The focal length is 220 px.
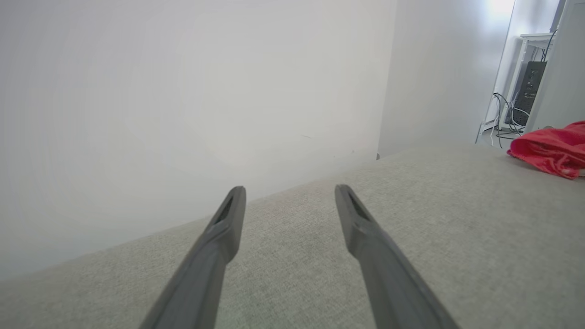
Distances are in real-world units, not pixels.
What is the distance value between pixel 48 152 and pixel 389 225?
1.284 feet

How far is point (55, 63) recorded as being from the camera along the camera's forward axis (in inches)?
9.33

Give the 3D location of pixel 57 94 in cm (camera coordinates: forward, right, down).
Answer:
(24.6, -26.4, -6.8)

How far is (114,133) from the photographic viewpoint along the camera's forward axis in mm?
298

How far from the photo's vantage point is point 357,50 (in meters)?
0.504

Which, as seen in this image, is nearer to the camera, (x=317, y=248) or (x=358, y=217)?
(x=358, y=217)

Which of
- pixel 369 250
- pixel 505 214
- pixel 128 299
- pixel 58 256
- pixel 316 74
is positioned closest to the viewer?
pixel 369 250

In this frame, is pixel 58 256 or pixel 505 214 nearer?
pixel 505 214

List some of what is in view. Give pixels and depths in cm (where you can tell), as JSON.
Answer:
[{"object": "white wall", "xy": [183, 92], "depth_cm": 33.1}, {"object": "computer case", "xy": [528, 92]}]

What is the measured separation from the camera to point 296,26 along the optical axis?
402 mm

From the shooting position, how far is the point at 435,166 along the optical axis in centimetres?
33.7

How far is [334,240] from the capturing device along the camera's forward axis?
0.640 feet

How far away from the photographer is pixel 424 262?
166 millimetres

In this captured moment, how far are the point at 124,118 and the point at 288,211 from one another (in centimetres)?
25.1

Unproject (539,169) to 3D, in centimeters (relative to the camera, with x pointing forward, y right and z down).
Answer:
(30.9, 35.8, 2.2)

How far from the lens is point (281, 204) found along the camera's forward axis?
0.263m

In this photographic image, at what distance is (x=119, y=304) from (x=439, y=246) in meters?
0.241

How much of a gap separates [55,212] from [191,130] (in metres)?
0.202
